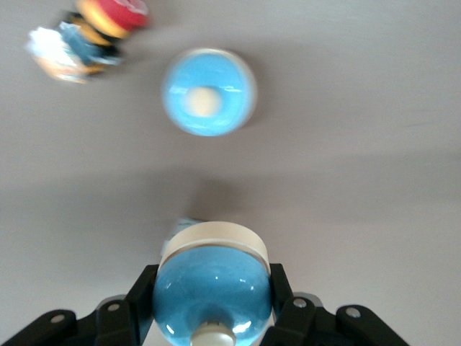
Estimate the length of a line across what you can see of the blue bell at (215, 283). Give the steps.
Real size ≈ 5.0 cm
Endpoints: (155, 283), (269, 283)
Apparent size = 269 − 155 = 114 px
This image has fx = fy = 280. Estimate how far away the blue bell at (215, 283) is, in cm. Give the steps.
Depth = focal length × real size ÷ apparent size = 280 × 5.0 ÷ 114 = 12.3 cm
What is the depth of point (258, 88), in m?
0.22
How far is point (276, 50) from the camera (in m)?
0.20
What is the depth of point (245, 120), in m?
0.23
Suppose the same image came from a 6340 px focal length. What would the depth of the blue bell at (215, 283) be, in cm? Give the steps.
Depth = focal length × real size ÷ apparent size = 6340 × 5.0 ÷ 114 = 278.1 cm
